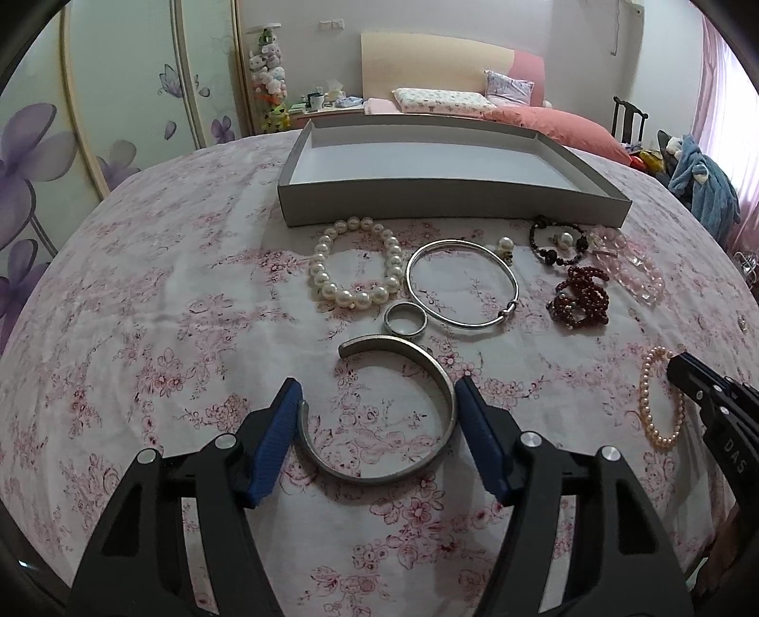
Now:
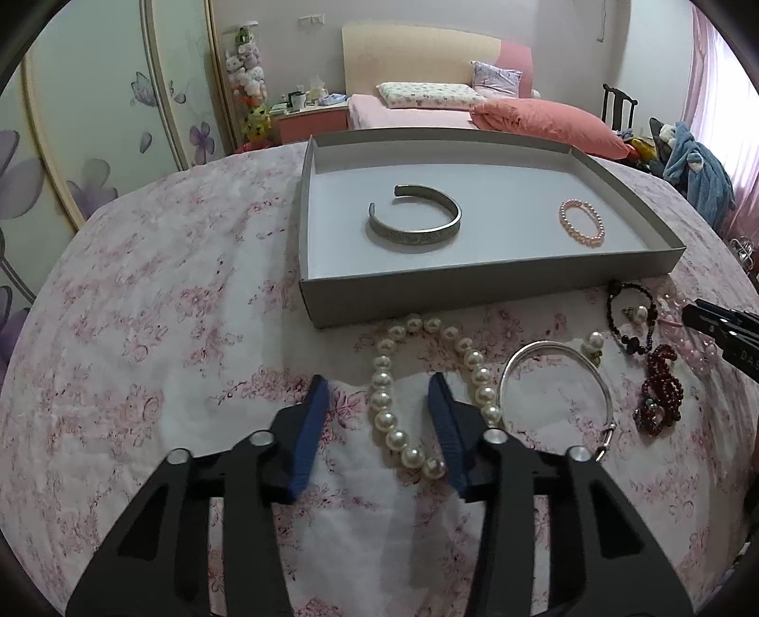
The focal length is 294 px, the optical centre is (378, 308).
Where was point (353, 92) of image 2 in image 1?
[370, 96]
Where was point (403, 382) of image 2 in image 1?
[338, 255]
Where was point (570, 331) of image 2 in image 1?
[485, 240]
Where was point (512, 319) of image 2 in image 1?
[433, 227]
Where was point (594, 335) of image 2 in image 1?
[504, 239]
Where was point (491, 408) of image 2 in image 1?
[396, 267]
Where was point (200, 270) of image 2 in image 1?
[214, 204]
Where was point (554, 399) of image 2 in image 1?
[458, 276]
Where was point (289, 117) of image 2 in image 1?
[307, 117]
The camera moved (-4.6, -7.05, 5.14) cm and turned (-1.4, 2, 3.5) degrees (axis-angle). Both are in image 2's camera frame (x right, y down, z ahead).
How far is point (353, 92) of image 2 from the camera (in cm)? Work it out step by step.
Match in image 1: (370, 96)
Lens distortion: too large to triangulate
Depth by eye ≈ 164.2 cm
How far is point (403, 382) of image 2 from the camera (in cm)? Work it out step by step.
Match in image 1: (338, 255)
Lens distortion: small
Corrected for the turn = (338, 255) rotated by (1.4, -2, -3.5) degrees = (324, 250)
Disparity in y = 250 - 382 = -132 px
Pixels from centre = 250 - 308 = -58 px
Depth = (focal length · move down - pixels from centre · move ahead) / disparity = (294 · (-7.05) - (-58) · 5.14) / (-132) = (-2072.7 - (-298.12)) / (-132) = -1774.58 / (-132) = 13.4 cm
